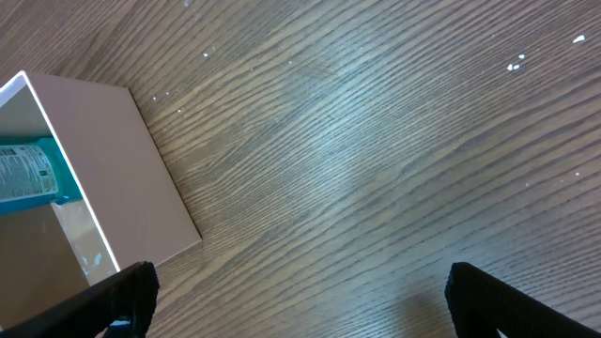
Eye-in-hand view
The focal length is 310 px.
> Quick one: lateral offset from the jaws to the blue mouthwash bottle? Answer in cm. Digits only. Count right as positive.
-26.2
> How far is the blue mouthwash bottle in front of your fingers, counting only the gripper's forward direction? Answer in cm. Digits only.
19.6
